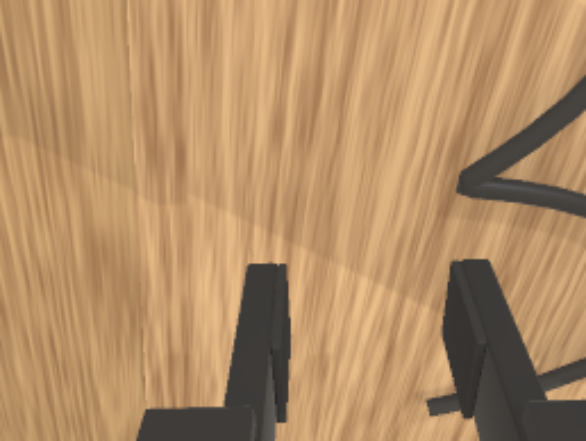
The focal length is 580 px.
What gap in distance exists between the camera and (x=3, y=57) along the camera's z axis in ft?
0.47

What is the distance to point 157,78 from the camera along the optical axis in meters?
0.14

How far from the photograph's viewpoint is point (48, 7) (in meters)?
0.14

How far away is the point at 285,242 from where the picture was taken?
16.8 cm

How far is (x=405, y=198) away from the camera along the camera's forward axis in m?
0.16
